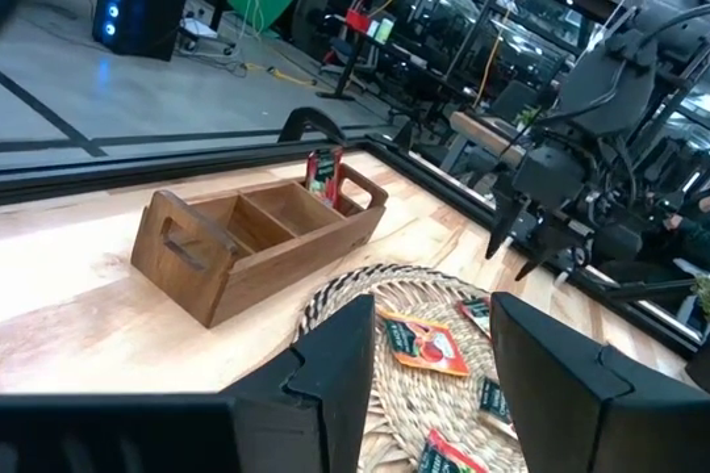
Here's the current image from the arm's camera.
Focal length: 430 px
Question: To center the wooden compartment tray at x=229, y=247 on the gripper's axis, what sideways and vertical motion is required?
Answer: left by 4.4 inches; down by 1.4 inches

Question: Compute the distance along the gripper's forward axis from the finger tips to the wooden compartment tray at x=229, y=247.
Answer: 5.7 inches

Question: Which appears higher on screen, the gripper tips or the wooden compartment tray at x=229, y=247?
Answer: the wooden compartment tray at x=229, y=247

